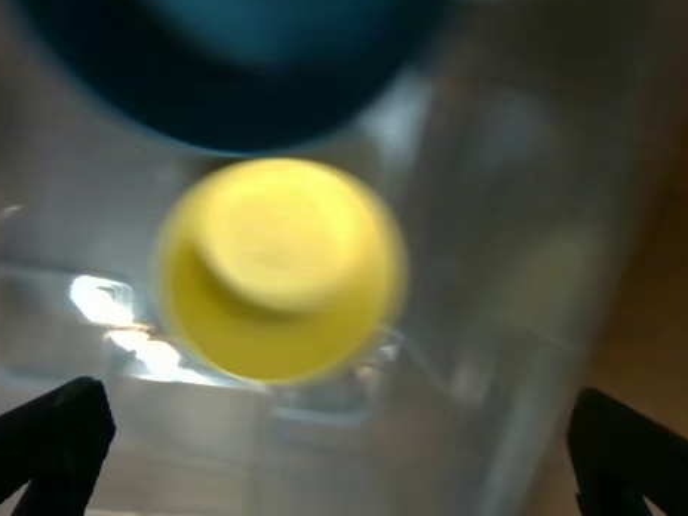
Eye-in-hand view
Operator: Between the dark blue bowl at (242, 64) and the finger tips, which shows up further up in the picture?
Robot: The dark blue bowl at (242, 64).
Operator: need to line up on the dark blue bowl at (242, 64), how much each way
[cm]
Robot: 4.9 cm left / 5.4 cm up.
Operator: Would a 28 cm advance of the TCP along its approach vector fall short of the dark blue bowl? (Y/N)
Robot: N.
